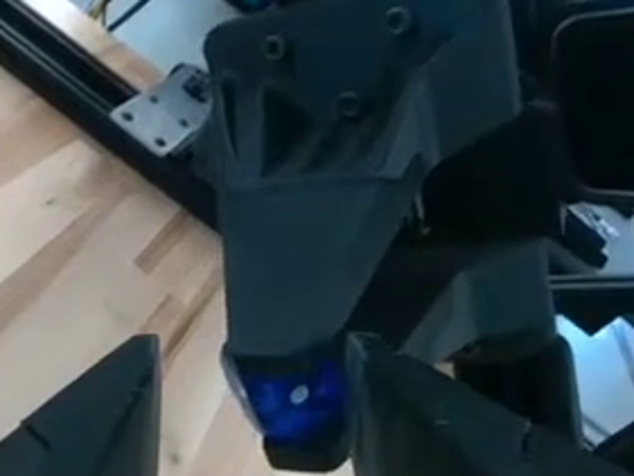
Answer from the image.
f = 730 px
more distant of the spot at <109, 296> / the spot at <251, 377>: the spot at <109, 296>
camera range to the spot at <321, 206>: 116 millimeters
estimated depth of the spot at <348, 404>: 104 millimeters
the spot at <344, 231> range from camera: 111 millimeters
